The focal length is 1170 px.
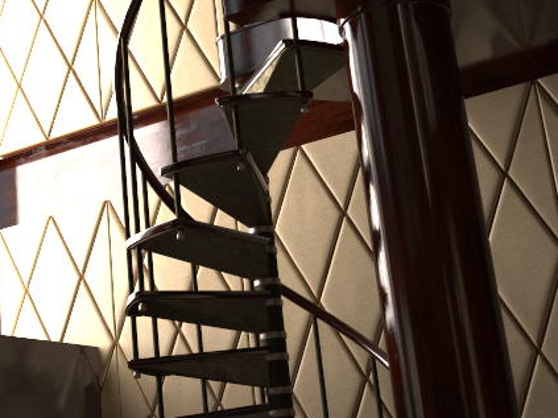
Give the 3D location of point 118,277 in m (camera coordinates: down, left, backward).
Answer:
(0.27, 0.65, -4.69)

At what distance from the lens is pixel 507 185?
13.0 ft

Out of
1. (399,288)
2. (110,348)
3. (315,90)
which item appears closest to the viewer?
(399,288)

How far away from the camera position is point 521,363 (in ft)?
12.5

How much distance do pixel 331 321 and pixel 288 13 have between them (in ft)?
3.80

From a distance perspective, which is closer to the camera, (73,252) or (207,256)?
(207,256)

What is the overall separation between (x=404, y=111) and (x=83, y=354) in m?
2.02

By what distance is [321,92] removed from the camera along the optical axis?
13.2 ft

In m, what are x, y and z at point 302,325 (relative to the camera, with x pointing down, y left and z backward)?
(0.41, -0.08, -4.24)

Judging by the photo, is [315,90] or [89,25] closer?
[315,90]

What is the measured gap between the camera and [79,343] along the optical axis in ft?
15.5

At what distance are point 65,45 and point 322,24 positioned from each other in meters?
1.76

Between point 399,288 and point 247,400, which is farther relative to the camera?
point 247,400

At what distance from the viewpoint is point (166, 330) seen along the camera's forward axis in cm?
453

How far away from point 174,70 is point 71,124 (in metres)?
0.56

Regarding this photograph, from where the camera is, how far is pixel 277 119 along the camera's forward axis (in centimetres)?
351

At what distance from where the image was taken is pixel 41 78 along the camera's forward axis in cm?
510

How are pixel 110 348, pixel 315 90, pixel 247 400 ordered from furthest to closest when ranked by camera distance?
pixel 110 348, pixel 247 400, pixel 315 90

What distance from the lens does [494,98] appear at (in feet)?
13.2

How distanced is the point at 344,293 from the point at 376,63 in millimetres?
1208

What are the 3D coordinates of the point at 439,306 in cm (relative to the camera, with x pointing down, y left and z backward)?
(24, -40, -299)

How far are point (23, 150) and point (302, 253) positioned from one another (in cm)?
153

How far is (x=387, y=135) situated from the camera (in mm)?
3135
